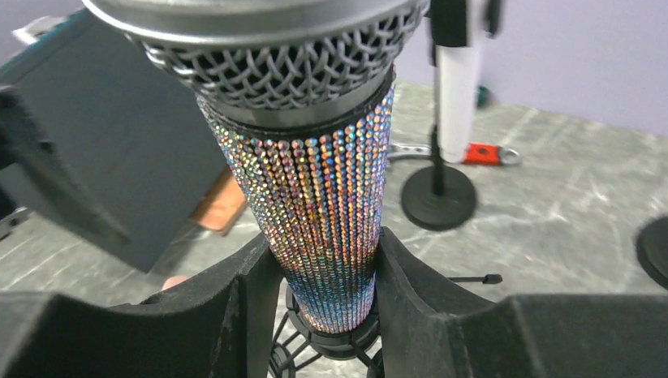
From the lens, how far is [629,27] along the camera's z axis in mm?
429

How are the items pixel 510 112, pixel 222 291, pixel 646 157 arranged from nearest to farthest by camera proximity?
pixel 222 291, pixel 646 157, pixel 510 112

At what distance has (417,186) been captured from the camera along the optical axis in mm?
525

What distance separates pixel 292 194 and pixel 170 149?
0.537 metres

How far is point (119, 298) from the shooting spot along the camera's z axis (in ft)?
1.782

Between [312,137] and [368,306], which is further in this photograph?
[368,306]

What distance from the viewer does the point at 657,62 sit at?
441 mm

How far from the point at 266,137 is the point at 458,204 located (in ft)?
1.534

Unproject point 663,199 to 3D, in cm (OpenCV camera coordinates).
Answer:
(43.3, 1.3, 44.8)

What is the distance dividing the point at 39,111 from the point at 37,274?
0.322m

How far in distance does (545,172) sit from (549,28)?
0.202 meters

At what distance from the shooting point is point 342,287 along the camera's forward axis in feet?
0.400

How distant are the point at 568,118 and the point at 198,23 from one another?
0.654 meters

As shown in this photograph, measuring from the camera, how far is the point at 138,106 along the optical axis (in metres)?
0.526

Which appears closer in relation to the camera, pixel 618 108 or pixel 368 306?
pixel 368 306

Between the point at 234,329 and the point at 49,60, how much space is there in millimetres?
547

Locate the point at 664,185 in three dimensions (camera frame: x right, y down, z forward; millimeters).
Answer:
(444, -5, 458)

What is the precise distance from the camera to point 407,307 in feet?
0.245

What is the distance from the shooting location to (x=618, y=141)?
51.2 centimetres

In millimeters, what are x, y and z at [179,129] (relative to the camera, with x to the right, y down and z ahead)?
(-246, -95, 565)

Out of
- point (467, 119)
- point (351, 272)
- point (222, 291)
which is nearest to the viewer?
point (222, 291)

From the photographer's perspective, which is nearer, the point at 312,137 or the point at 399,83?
the point at 312,137

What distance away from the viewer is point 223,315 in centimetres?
7.8
